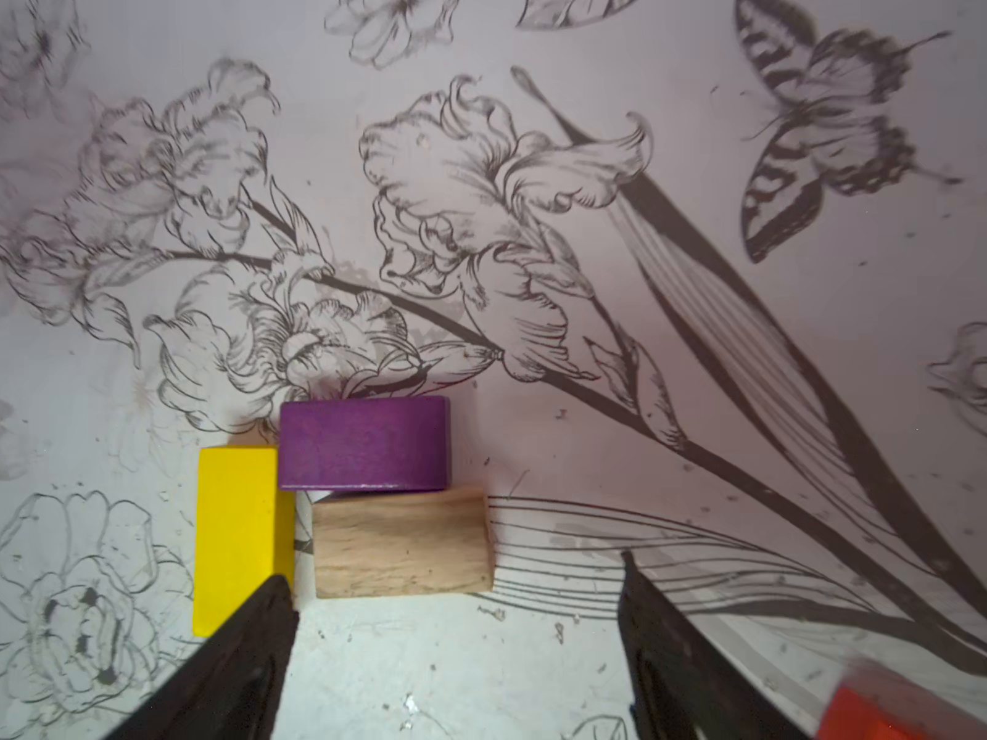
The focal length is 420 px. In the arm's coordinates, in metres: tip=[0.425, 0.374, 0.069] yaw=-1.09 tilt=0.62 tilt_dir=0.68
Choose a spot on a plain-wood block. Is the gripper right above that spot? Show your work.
Plain-wood block: pixel (403, 543)
Going straight down, the gripper lands at: (473, 550)
Error right in the image: about -0.023 m
Error up in the image: about 0.001 m
Image right, in the arm's axes = (cos(yaw), sin(yaw)) = (cos(-1.09), sin(-1.09)) = (0.462, -0.887)
Image up, in the arm's axes = (-sin(yaw), cos(yaw)) = (0.887, 0.462)
Move = error right * image right + error up * image up = -0.023 * (0.462, -0.887) + 0.001 * (0.887, 0.462) = (-0.010, 0.021) m
New position = tip + move = (0.425, 0.374) + (-0.010, 0.021) = (0.415, 0.395) m
Length of the move = sqrt((-0.010)^2 + 0.021^2) = 0.023 m
Lined up (within 0.02 m)? 0.023 >= 0.02, so no
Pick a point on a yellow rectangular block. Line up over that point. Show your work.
Yellow rectangular block: pixel (243, 507)
Going straight down, the gripper lands at: (473, 550)
Error right in the image: about -0.080 m
Error up in the image: about 0.010 m
Image right, in the arm's axes = (cos(yaw), sin(yaw)) = (cos(-1.09), sin(-1.09)) = (0.462, -0.887)
Image up, in the arm's axes = (-sin(yaw), cos(yaw)) = (0.887, 0.462)
Move = error right * image right + error up * image up = -0.080 * (0.462, -0.887) + 0.010 * (0.887, 0.462) = (-0.028, 0.076) m
New position = tip + move = (0.425, 0.374) + (-0.028, 0.076) = (0.397, 0.450) m
Length of the move = sqrt((-0.028)^2 + 0.076^2) = 0.081 m
Lined up before moving (within 0.02 m)? 0.081 >= 0.02, so no
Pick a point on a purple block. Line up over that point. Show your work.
Purple block: pixel (371, 443)
Going straight down, the gripper lands at: (473, 550)
Error right in the image: about -0.034 m
Error up in the image: about 0.031 m
Image right, in the arm's axes = (cos(yaw), sin(yaw)) = (cos(-1.09), sin(-1.09)) = (0.462, -0.887)
Image up, in the arm's axes = (-sin(yaw), cos(yaw)) = (0.887, 0.462)
Move = error right * image right + error up * image up = -0.034 * (0.462, -0.887) + 0.031 * (0.887, 0.462) = (0.012, 0.044) m
New position = tip + move = (0.425, 0.374) + (0.012, 0.044) = (0.437, 0.418) m
Length of the move = sqrt(0.012^2 + 0.044^2) = 0.046 m
Lined up before moving (within 0.02 m)? 0.046 >= 0.02, so no
